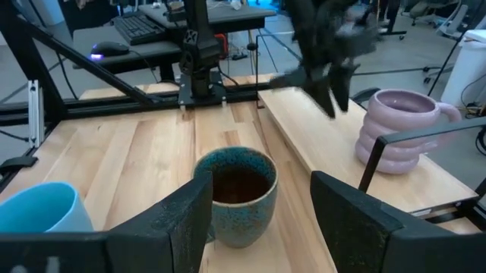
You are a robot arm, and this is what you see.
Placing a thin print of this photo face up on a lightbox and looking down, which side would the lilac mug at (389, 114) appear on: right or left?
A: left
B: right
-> B
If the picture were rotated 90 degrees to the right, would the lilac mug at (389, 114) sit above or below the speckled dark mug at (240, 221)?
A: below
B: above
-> A
